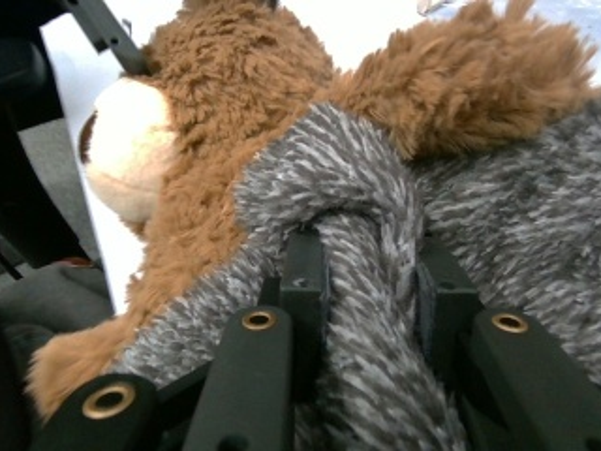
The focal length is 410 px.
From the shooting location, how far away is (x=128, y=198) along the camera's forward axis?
176 millimetres

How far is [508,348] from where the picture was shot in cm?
6.1

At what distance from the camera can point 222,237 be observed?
131 mm

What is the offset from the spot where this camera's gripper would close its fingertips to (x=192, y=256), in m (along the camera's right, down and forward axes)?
(-0.050, 0.004, 0.027)

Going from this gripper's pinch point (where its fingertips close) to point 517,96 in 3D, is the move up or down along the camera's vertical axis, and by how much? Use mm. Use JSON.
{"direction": "up", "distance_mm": 38}

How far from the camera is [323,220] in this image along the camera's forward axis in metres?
0.10

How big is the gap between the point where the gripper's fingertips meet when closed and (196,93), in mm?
105

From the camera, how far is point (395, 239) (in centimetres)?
9.0

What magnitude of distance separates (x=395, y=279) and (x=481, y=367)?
28mm

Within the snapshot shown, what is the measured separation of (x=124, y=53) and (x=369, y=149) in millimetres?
120

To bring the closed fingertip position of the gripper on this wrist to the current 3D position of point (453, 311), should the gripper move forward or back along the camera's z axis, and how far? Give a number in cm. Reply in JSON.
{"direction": "back", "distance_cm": 3.9}

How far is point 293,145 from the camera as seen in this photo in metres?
0.11

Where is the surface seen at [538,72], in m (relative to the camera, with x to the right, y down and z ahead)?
(0.057, -0.037, 0.095)

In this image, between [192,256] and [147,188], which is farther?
[147,188]

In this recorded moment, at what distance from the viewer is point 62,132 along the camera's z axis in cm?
149.3

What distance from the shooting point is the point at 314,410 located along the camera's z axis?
7.2 centimetres

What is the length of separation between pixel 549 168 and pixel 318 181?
0.06m

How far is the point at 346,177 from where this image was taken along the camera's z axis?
94 millimetres

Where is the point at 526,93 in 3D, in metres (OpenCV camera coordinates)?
(0.055, -0.032, 0.096)

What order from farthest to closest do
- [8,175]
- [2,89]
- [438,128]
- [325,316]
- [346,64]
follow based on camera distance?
[8,175] → [2,89] → [346,64] → [438,128] → [325,316]

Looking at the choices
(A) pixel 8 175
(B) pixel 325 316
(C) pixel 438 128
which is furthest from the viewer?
(A) pixel 8 175

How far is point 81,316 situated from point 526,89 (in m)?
0.35

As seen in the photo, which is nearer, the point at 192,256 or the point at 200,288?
the point at 200,288

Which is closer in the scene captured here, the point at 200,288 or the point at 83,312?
the point at 200,288

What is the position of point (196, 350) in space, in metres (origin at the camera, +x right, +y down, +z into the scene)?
(-0.022, 0.027, 0.088)

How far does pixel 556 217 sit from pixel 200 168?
126 mm

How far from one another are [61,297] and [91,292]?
2.3cm
